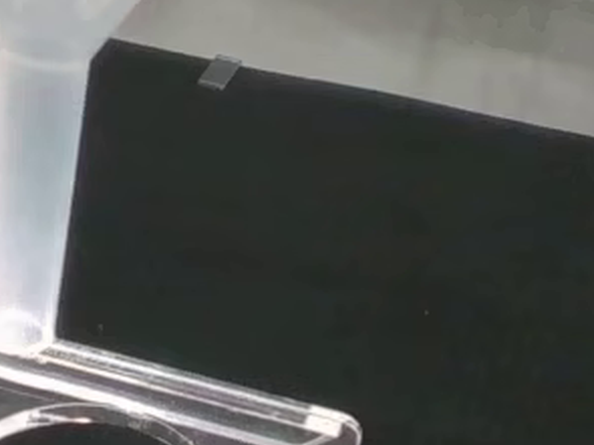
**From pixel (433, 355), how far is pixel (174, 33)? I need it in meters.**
Around 0.659 meters, point to point.

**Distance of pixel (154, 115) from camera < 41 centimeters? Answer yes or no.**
No.

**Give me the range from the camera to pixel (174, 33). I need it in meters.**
That's 1.165 meters.

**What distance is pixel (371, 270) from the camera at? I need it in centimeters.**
Somewhere near 63.4 centimeters.

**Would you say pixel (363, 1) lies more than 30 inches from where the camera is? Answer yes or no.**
Yes.

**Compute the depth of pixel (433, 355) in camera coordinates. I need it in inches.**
Close to 22.7 inches.

